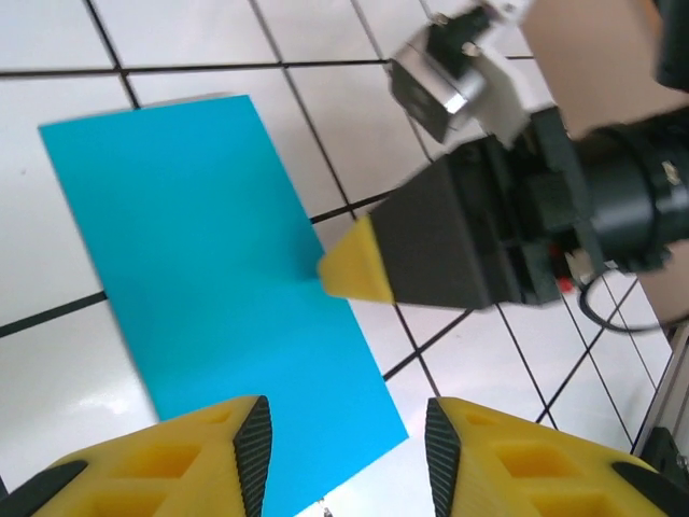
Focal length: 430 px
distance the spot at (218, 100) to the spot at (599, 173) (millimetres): 188
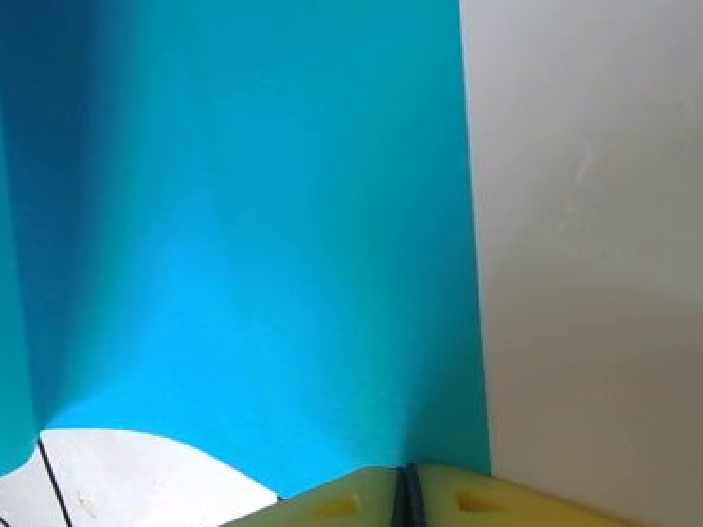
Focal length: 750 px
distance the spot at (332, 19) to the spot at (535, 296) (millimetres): 34
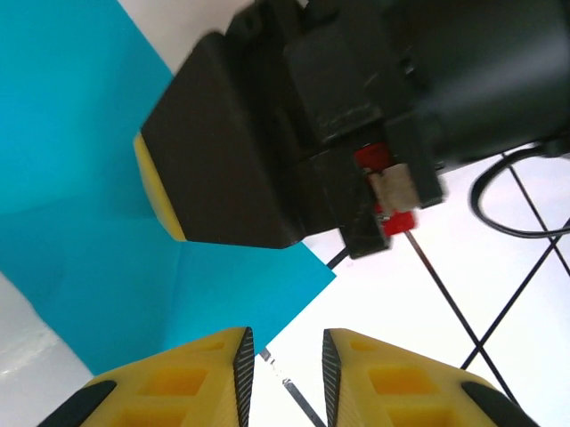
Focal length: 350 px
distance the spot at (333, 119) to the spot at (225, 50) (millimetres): 43
